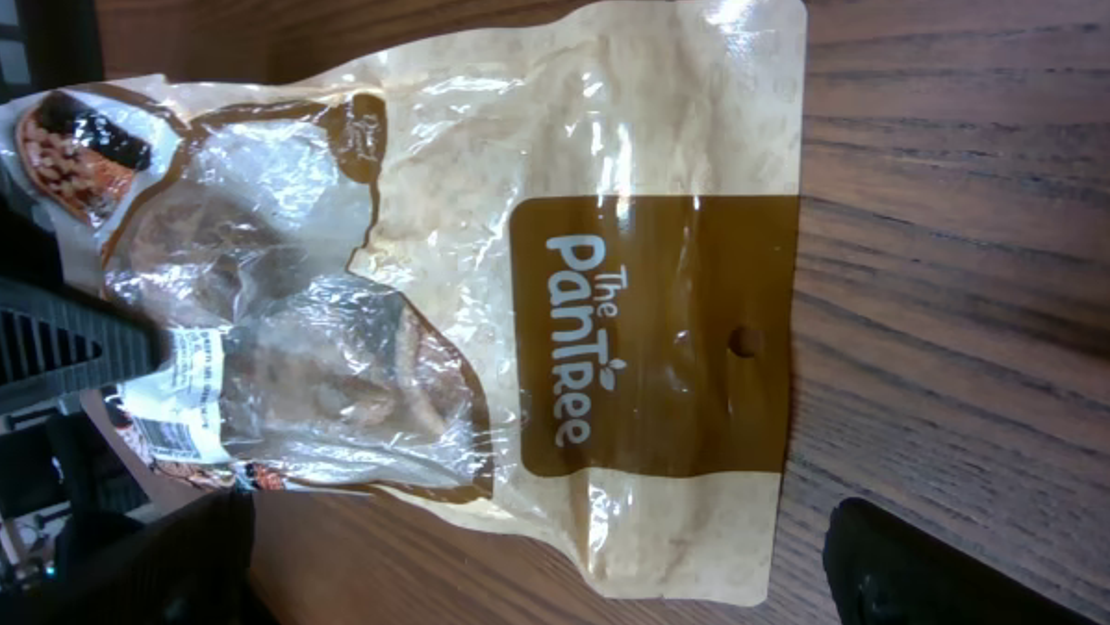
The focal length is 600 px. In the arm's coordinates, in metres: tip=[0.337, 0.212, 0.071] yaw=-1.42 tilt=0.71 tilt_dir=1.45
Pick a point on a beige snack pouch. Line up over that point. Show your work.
Beige snack pouch: at (573, 379)
Spot straight below the gripper: (730, 390)
Error right in the picture ≈ -0.038 m
Error up in the picture ≈ -0.002 m
Picture right, in the arm's axes = (cos(yaw), sin(yaw)) = (cos(-1.42), sin(-1.42)) = (0.150, -0.989)
Picture up, in the arm's axes = (-sin(yaw), cos(yaw)) = (0.989, 0.150)
Move = error right × picture right + error up × picture up = -0.038 × (0.150, -0.989) + (-0.002) × (0.989, 0.150) = (-0.008, 0.037) m
Target = tip + move = (0.337, 0.212) + (-0.008, 0.037) = (0.329, 0.249) m
Length of the move = √((-0.008)² + 0.037²) = 0.038 m
Lined up before moving (within 0.02 m)? 0.038 ≥ 0.02, so no
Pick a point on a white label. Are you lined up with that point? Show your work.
White label: at (169, 399)
Spot straight below the gripper: (730, 390)
Error right in the picture ≈ -0.152 m
Error up in the picture ≈ -0.019 m
Picture right, in the arm's axes = (cos(yaw), sin(yaw)) = (cos(-1.42), sin(-1.42)) = (0.150, -0.989)
Picture up, in the arm's axes = (-sin(yaw), cos(yaw)) = (0.989, 0.150)
Move = error right × picture right + error up × picture up = -0.152 × (0.150, -0.989) + (-0.019) × (0.989, 0.150) = (-0.042, 0.147) m
Target = tip + move = (0.337, 0.212) + (-0.042, 0.147) = (0.295, 0.359) m
Length of the move = √((-0.042)² + 0.147²) = 0.153 m
Lined up (within 0.02 m)? 0.153 ≥ 0.02, so no
